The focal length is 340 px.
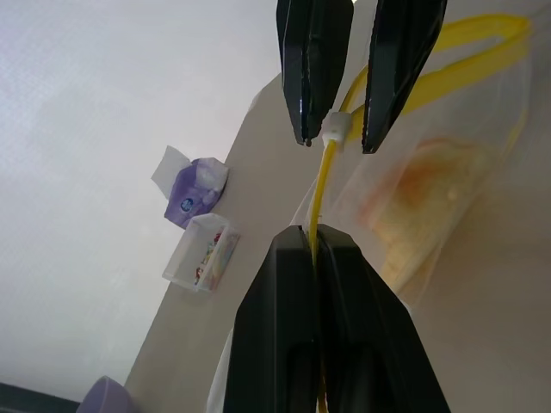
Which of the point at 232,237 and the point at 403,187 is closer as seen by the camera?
the point at 403,187

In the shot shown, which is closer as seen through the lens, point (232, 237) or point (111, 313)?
point (232, 237)

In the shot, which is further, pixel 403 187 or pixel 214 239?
pixel 214 239

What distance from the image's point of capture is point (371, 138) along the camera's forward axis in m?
0.098

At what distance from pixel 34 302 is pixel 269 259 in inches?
30.89

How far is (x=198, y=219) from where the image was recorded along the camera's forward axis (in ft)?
1.687

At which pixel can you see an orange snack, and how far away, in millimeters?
[412,197], 208 millimeters

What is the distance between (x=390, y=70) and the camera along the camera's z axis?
8.6 cm

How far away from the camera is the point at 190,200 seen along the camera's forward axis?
25.09 inches

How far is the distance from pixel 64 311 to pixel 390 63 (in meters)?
0.805

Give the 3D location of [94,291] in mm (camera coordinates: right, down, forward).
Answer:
(-389, 173, 723)

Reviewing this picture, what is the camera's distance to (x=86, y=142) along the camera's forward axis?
733 millimetres

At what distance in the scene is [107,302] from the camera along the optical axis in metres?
0.731

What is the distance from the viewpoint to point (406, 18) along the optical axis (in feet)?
0.275

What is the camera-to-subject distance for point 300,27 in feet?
0.294

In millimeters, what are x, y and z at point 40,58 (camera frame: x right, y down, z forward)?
(-481, -311, 687)

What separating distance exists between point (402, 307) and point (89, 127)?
32.36 inches

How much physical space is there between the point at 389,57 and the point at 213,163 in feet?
1.949
